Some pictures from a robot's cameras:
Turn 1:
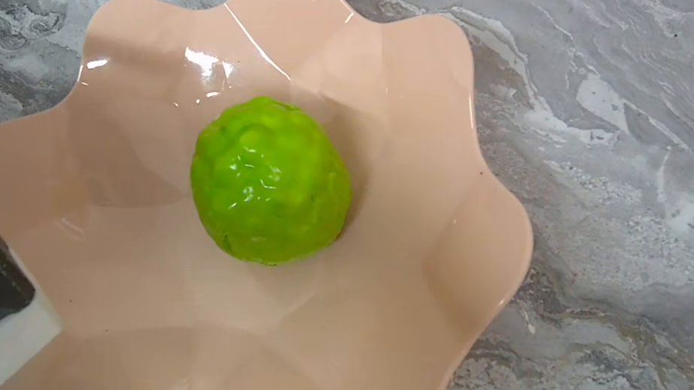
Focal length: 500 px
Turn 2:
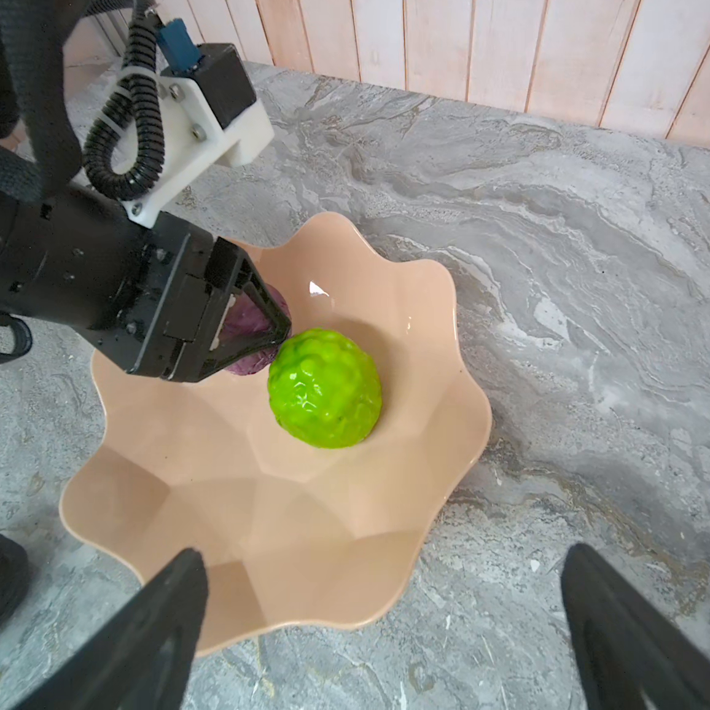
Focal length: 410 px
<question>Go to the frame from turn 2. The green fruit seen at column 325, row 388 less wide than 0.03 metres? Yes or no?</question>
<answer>no</answer>
